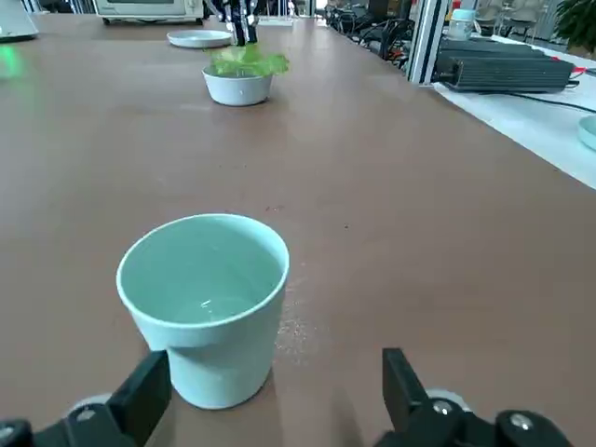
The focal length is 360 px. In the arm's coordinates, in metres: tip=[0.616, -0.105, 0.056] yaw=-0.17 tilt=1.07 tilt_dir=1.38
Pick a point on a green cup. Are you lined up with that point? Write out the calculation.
Green cup: at (200, 289)
Spot straight below the gripper: (279, 418)
Offset right in the image ≈ -0.050 m
Offset up in the image ≈ 0.060 m
Image right, in the arm's axes = (cos(yaw), sin(yaw)) = (cos(-0.17), sin(-0.17)) = (0.986, -0.169)
Image up, in the arm's axes = (-sin(yaw), cos(yaw)) = (0.169, 0.986)
Move = offset right × image right + offset up × image up = -0.050 × (0.986, -0.169) + 0.060 × (0.169, 0.986) = (-0.039, 0.068) m
New position = tip + move = (0.616, -0.105) + (-0.039, 0.068) = (0.577, -0.037) m
Distance to move = √((-0.039)² + 0.068²) = 0.078 m
Lined up (within 0.02 m)? 0.078 ≥ 0.02, so no
